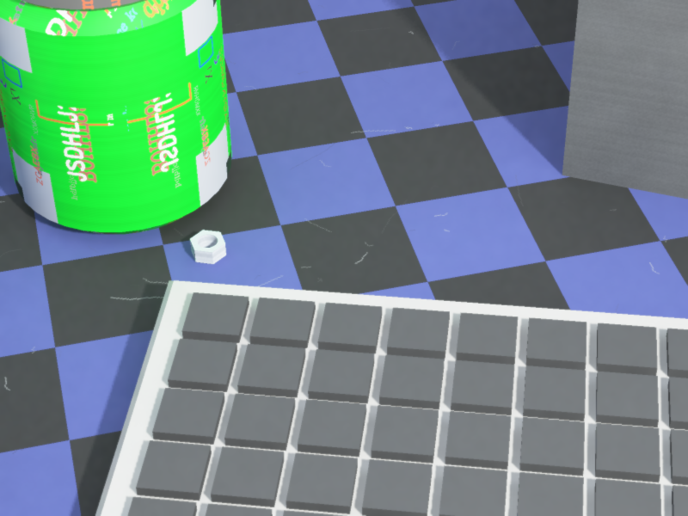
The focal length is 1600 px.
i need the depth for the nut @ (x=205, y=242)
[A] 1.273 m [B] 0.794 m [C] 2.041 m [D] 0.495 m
[D] 0.495 m
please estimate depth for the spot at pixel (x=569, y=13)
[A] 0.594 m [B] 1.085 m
[A] 0.594 m
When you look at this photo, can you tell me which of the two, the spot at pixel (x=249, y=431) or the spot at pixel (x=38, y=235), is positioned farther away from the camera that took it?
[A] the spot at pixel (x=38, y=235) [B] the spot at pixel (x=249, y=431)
[A] the spot at pixel (x=38, y=235)
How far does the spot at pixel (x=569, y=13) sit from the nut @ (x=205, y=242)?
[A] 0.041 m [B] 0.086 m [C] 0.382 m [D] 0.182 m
[D] 0.182 m
